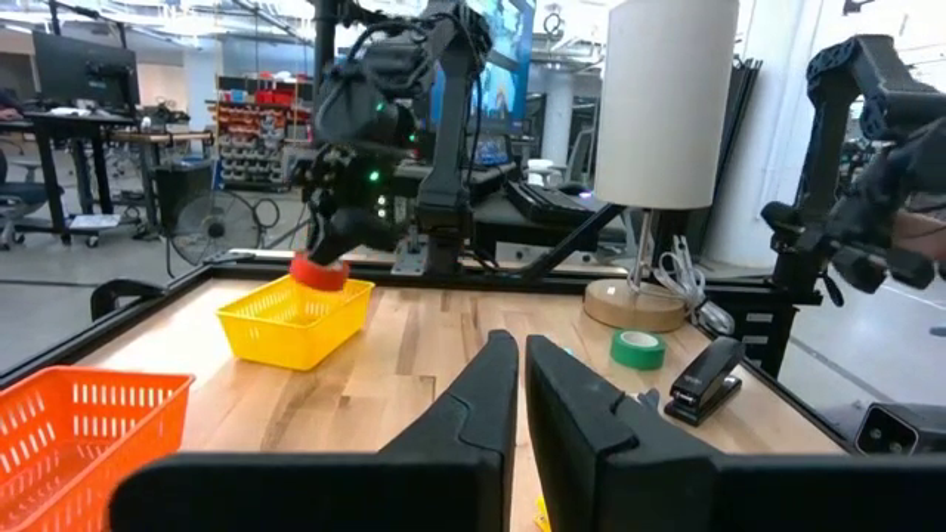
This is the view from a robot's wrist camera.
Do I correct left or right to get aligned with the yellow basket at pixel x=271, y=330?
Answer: Left
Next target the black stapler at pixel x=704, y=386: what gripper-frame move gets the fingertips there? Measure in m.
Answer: 0.192 m to the right, 0.188 m down and 0.270 m forward
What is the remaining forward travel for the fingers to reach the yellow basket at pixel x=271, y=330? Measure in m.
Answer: 0.320 m
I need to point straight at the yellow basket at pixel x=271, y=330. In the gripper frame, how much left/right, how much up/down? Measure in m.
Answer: 0.212 m to the left and 0.158 m down
